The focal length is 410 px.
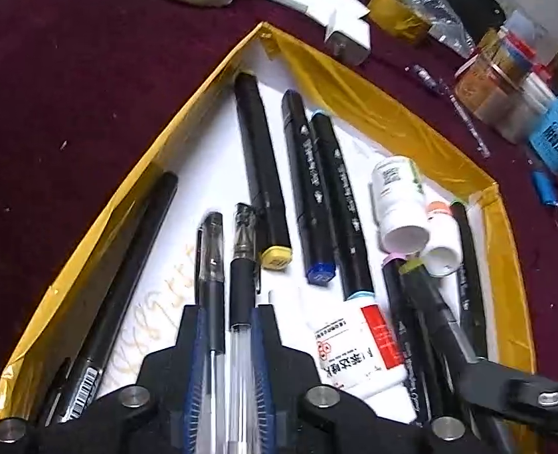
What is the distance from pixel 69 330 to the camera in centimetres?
12.1

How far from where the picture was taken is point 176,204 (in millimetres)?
186

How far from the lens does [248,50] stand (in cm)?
26.0

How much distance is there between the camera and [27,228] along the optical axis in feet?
0.462

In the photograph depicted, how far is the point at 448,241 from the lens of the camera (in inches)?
9.48

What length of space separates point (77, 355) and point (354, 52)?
0.395m

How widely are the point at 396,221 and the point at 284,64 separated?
135mm

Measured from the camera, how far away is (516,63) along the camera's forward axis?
46.6 centimetres

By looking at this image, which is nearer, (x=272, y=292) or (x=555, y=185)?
(x=272, y=292)

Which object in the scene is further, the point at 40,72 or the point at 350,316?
the point at 40,72

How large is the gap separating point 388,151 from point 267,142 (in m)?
0.123

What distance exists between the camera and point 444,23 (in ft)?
4.083

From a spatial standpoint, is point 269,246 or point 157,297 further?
point 269,246

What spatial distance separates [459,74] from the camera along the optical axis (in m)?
0.598

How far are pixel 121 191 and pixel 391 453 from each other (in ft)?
0.358

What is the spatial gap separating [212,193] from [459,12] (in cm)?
165.9

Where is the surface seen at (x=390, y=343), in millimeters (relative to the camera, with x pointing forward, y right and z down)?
(159, 46, 47)

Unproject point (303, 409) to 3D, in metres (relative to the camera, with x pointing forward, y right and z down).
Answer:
(0.084, 0.006, 0.040)

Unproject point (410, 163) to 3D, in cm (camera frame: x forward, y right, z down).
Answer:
(25.7, 8.6, -4.1)

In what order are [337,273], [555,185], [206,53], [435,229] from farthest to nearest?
1. [555,185]
2. [206,53]
3. [435,229]
4. [337,273]

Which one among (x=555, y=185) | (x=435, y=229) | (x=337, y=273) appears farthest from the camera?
(x=555, y=185)

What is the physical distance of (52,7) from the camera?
0.732 ft

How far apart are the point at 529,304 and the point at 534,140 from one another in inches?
14.55
